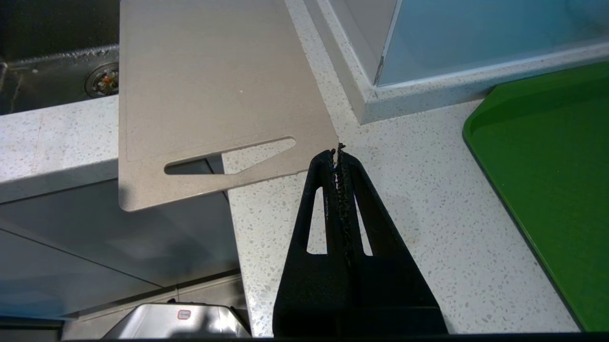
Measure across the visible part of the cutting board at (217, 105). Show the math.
Actual size ≈ 26.1 cm
Endpoints: (119, 105), (324, 105)
Size in the image = 324 - 119 = 205 px
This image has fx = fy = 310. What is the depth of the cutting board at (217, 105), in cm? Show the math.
Depth = focal length * actual size / size in the image = 310 * 26.1 / 205 = 39.5 cm
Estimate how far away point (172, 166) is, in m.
0.355
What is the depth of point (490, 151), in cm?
36.4
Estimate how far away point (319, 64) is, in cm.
42.0
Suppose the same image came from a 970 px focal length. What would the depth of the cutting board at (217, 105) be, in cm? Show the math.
Depth = focal length * actual size / size in the image = 970 * 26.1 / 205 = 123.5 cm
